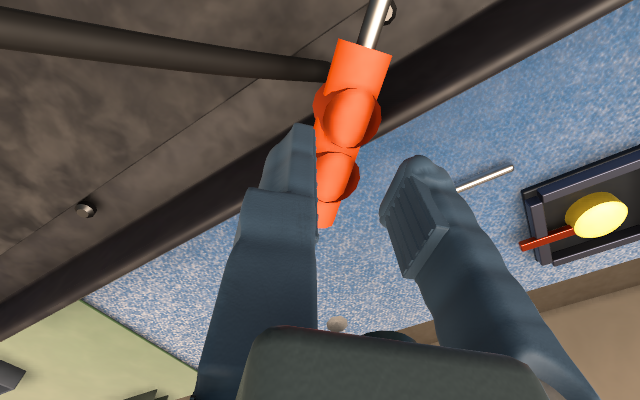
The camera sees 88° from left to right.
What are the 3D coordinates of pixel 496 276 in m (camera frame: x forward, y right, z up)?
(0.096, 0.051, -0.022)

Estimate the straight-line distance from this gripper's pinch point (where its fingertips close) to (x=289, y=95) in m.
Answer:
0.17

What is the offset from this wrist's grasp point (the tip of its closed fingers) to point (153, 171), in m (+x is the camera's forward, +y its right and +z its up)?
(0.200, -0.170, 0.012)

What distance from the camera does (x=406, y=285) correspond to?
1.605ft

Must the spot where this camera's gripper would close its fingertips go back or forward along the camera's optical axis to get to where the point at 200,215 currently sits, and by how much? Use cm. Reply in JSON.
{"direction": "forward", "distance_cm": 14.6}

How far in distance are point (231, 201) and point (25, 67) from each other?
0.664 ft

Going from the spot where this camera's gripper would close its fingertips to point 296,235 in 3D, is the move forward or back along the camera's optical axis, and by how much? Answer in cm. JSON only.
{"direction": "back", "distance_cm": 6.7}

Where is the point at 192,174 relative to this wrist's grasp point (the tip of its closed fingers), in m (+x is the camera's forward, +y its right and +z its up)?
(0.203, -0.130, 0.009)

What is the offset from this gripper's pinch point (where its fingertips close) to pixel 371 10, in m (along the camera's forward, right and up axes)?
(0.036, 0.034, 0.088)

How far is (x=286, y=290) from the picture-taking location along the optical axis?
6.8 centimetres

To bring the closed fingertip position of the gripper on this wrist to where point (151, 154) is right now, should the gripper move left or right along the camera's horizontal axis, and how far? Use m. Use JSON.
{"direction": "left", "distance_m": 0.166}

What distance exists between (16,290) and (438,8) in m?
0.62

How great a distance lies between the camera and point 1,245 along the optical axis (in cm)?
39.6

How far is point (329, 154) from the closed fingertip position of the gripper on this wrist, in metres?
0.06

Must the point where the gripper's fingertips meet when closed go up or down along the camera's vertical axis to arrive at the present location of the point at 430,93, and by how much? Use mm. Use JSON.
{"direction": "up", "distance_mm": 54}

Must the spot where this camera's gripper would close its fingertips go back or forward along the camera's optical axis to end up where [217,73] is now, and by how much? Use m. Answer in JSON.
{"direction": "forward", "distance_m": 0.067}

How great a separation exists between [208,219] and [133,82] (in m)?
0.13

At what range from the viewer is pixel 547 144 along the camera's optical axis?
0.35m

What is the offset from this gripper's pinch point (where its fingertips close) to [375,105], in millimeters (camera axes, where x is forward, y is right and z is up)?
(59, 40, 41)

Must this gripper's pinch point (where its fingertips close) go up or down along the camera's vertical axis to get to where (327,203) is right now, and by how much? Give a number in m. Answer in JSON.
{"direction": "down", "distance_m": 0.021}
